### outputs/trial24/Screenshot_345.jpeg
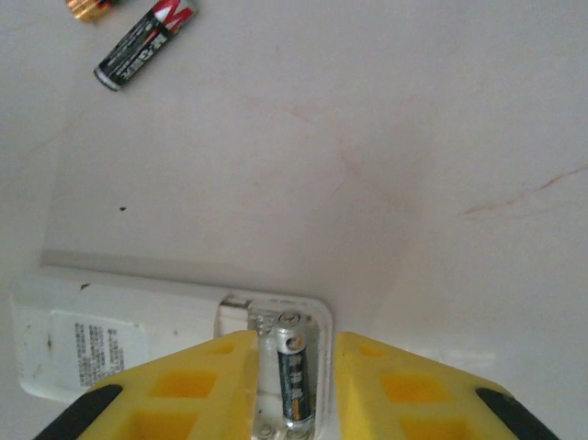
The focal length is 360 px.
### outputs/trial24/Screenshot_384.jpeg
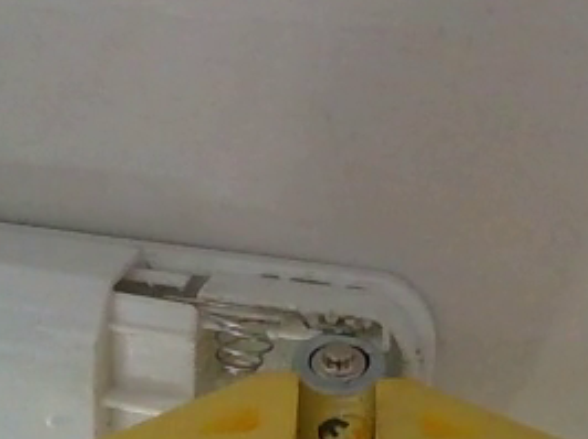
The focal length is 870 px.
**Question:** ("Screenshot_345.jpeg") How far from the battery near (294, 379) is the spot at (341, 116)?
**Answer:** Roughly 85 mm.

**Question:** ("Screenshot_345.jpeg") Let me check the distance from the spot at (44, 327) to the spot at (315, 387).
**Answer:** Straight line: 101 mm.

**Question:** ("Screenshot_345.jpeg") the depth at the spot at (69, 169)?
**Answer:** Around 141 mm.

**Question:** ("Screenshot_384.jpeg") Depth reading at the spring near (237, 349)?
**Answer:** The depth is 99 mm.

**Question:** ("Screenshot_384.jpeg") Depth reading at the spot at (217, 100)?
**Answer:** Close to 102 mm.

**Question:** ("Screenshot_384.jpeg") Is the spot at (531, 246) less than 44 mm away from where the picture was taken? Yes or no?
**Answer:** no

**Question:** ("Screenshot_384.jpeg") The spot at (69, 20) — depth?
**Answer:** The camera is 104 mm from the spot at (69, 20).

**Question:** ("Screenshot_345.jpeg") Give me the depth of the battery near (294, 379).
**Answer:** Its depth is about 114 mm.

